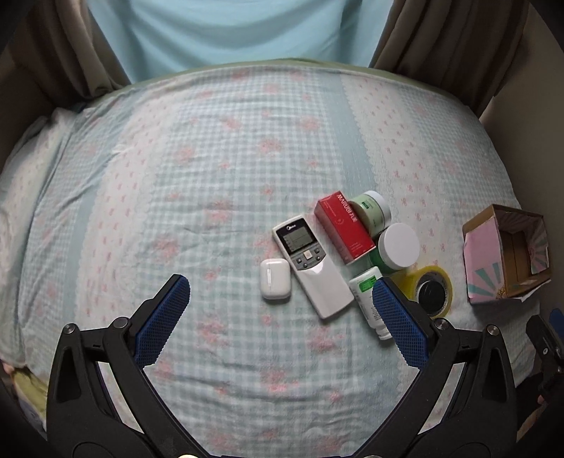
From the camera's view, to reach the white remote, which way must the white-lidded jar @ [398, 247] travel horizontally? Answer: left
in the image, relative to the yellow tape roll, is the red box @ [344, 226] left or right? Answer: left
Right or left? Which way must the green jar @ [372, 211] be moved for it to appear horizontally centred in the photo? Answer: left
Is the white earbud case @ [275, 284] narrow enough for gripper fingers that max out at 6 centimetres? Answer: Yes.
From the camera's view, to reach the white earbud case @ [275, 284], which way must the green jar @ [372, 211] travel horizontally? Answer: left
